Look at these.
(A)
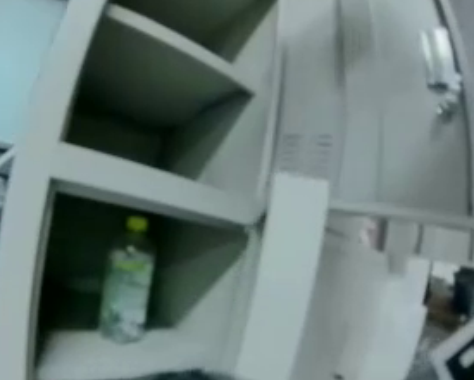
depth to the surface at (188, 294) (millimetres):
405
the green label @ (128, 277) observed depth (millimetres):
316
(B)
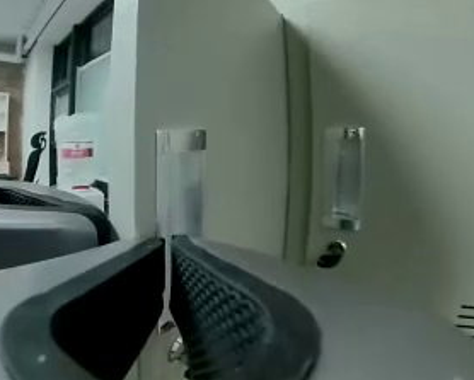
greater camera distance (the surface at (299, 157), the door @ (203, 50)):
surface at (299, 157)
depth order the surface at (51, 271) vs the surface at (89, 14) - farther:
surface at (89, 14)
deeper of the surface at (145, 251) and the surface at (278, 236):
surface at (278, 236)
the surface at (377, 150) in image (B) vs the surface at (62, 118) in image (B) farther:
surface at (62, 118) in image (B)
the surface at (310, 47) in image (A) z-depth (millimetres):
395
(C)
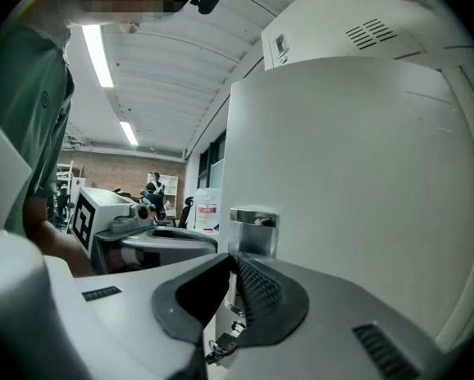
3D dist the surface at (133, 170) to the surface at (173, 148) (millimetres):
1596
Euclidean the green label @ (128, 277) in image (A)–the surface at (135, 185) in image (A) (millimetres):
165
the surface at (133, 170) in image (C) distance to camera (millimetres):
3443
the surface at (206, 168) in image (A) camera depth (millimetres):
491
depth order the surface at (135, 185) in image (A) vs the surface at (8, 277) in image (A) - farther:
surface at (135, 185) in image (A)
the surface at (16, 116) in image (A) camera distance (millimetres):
703
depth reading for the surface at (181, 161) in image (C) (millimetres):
4146
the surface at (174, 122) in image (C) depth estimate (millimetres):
2456
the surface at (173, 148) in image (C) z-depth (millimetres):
3923
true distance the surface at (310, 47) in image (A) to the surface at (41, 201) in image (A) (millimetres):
418
